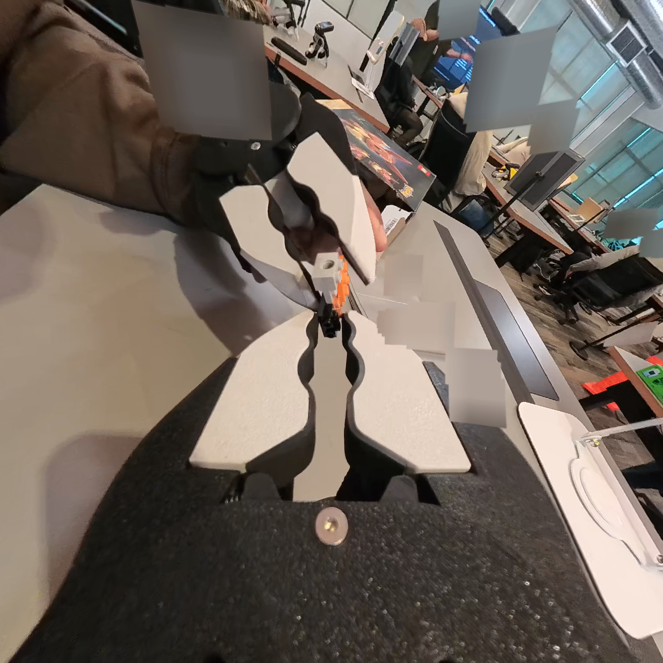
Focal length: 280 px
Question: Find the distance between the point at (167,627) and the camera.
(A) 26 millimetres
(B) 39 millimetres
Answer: B

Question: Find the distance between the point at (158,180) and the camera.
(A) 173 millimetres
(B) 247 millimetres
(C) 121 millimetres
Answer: B

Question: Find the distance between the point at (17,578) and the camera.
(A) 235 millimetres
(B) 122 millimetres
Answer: B

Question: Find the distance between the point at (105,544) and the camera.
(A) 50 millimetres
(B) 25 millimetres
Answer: A

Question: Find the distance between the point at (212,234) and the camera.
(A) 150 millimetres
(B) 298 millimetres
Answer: B

